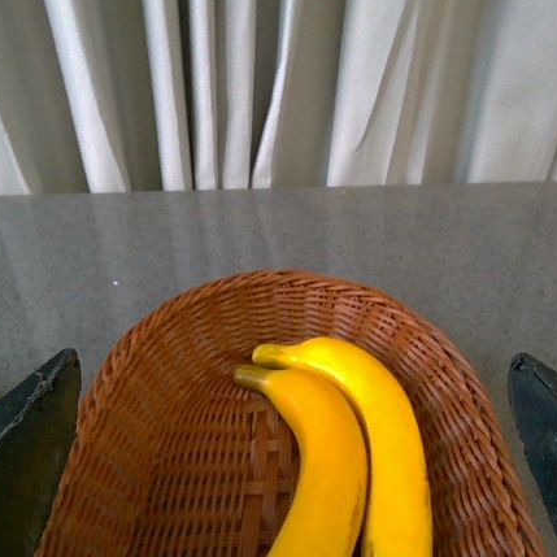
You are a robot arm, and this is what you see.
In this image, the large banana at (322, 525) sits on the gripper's right.
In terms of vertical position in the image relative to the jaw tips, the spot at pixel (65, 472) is further down.
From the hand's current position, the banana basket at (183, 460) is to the left.
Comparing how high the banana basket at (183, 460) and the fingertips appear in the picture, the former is lower.
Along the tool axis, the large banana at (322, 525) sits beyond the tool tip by 72 millimetres.
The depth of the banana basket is 332 millimetres.
